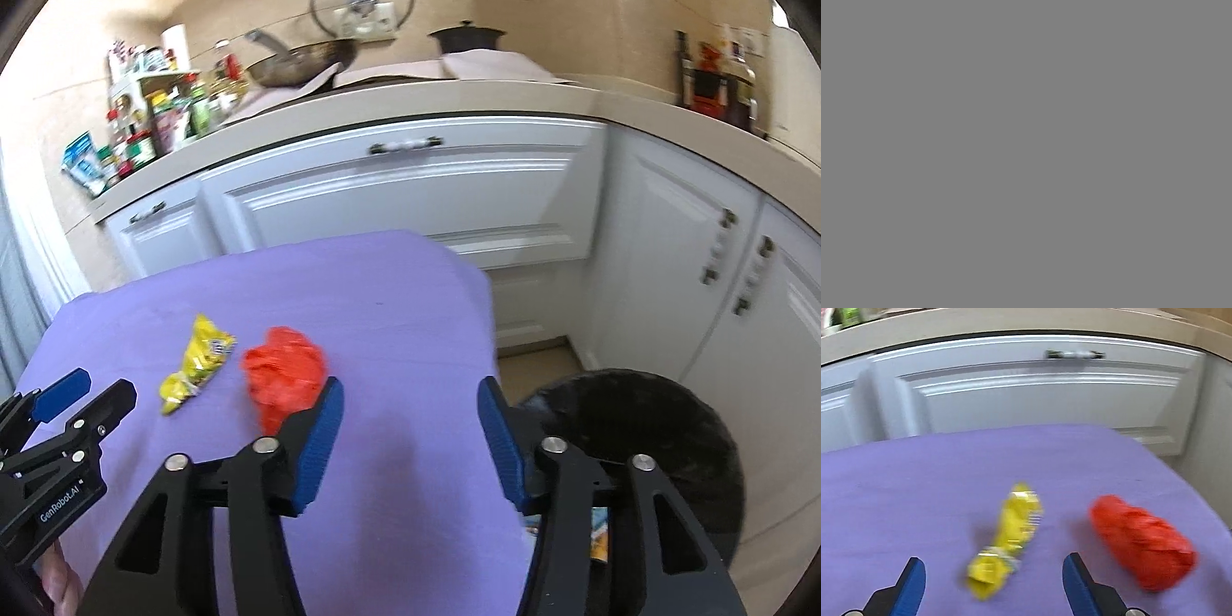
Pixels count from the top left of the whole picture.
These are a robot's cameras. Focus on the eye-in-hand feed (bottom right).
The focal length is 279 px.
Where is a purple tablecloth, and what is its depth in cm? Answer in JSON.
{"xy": [853, 515], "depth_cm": 25.2}
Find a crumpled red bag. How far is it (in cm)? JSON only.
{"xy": [1142, 540], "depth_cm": 15.9}
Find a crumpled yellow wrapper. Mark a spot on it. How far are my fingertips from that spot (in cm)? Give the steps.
Where the fingertips would meet: pixel (992, 565), depth ≈ 13.1 cm
Crumpled yellow wrapper: pixel (1006, 544), depth ≈ 19.3 cm
Ahead = object depth - fingertip depth = 19.3 - 13.1 = 6.2 cm
Right of the fingertips ≈ 0.9 cm
Down from the fingertips ≈ 0.2 cm
Distance = √(ahead² + right² + down²) = √(6.2² + 0.9² + 0.2²) = 6.3 cm
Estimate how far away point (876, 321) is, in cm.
42.4
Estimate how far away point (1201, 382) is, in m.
0.541
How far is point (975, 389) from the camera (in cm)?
50.6
